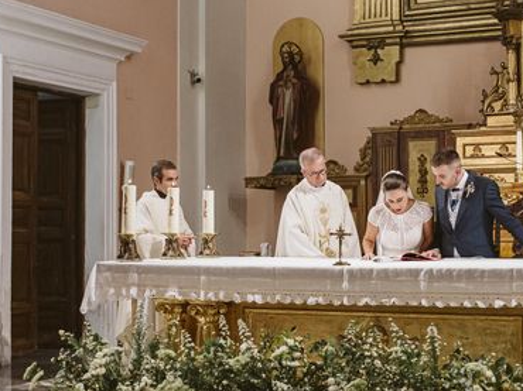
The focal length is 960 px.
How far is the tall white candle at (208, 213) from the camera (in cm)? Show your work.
Edge pixels: (208, 186), (208, 235)
True span ≈ 32.5 cm
Apparent span = 235 − 186 = 49 px
Depth = focal length × true span / apparent span = 960 × 32.5 / 49 = 636.7 cm
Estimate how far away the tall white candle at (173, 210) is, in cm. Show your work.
Edge pixels: (174, 186), (174, 234)
True span ≈ 31.9 cm
Apparent span = 234 − 186 = 48 px
Depth = focal length × true span / apparent span = 960 × 31.9 / 48 = 638.0 cm
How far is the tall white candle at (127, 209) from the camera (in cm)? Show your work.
Edge pixels: (130, 183), (128, 234)
True span ≈ 32.4 cm
Apparent span = √((130 − 128)² + (234 − 183)²) = 51 px
Depth = focal length × true span / apparent span = 960 × 32.4 / 51 = 609.9 cm
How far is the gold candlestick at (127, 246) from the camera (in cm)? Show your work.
Edge pixels: (129, 233), (129, 260)
True span ≈ 17.0 cm
Apparent span = 260 − 233 = 27 px
Depth = focal length × true span / apparent span = 960 × 17.0 / 27 = 604.4 cm
